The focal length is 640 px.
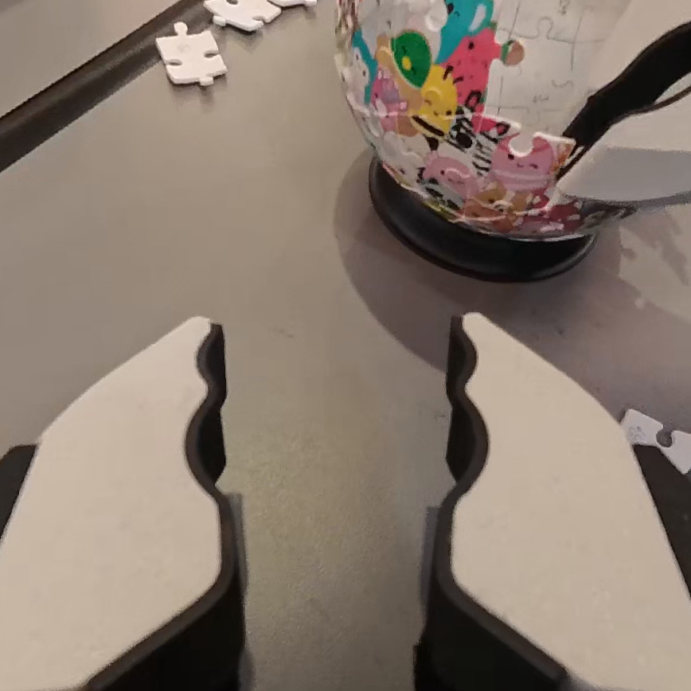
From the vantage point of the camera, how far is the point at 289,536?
171 millimetres

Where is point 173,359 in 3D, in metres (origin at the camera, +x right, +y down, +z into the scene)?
(-0.029, 0.003, 0.110)

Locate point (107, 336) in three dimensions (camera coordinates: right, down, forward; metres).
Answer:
(-0.075, -0.002, 0.200)

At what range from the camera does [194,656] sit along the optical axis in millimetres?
68

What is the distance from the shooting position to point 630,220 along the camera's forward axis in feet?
0.83

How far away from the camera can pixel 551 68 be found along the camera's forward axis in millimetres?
239

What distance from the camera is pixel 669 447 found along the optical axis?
0.20 meters

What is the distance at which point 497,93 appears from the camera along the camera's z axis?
0.15 metres

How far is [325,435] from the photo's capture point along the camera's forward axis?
0.618 ft

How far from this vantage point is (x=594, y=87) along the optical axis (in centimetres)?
14.7

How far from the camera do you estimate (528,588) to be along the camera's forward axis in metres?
0.07
